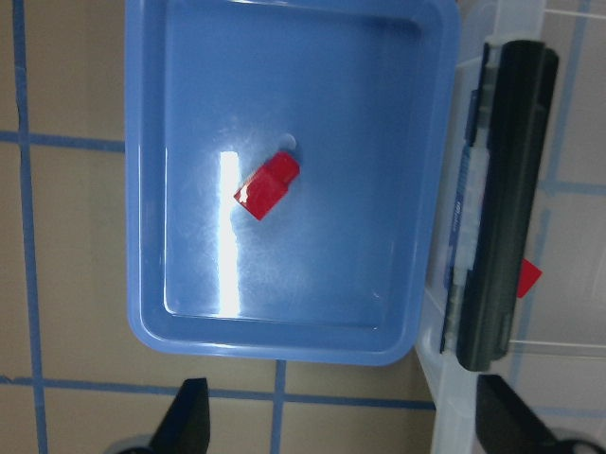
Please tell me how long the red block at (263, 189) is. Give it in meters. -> 0.054 m
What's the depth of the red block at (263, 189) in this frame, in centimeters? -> 35.0 cm
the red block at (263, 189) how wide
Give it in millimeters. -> 29 mm
